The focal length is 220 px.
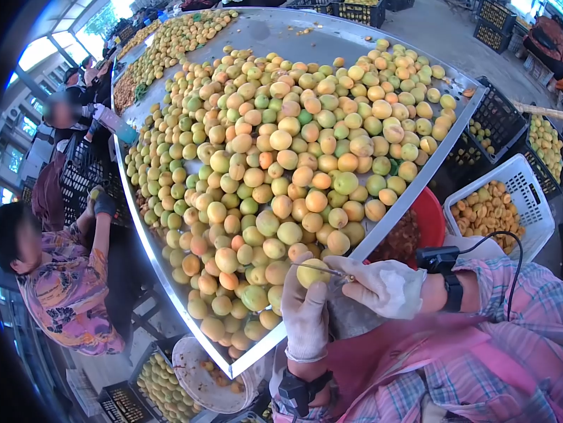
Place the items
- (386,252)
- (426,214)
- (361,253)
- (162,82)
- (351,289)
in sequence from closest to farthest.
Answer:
(351,289), (361,253), (426,214), (386,252), (162,82)

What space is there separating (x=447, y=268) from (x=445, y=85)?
1.975 ft

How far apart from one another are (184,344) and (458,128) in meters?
1.011

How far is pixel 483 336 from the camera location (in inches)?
6.11

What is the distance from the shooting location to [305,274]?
27.1cm

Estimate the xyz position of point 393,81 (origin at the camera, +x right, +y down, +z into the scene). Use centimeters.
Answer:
(29.5, -36.5, 45.9)

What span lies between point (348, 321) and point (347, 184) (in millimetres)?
582

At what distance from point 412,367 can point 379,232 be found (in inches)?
9.38

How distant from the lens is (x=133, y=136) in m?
0.731

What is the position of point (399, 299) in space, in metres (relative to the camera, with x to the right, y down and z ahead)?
(0.135, 0.104, 0.211)

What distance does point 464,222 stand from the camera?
577mm

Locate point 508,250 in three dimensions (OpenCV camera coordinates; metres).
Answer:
(0.916, 0.164, 0.494)

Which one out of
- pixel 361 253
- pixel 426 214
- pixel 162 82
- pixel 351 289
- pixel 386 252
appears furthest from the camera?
pixel 162 82

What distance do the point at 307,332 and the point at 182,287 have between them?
0.354 meters

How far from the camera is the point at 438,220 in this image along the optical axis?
0.503m

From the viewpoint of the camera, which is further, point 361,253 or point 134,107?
point 134,107

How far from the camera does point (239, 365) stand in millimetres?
350

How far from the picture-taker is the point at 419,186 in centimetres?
35.3

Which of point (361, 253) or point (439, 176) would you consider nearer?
point (361, 253)

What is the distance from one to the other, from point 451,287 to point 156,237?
2.144 feet

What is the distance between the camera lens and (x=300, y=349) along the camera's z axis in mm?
249

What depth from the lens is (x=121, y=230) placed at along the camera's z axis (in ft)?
3.421
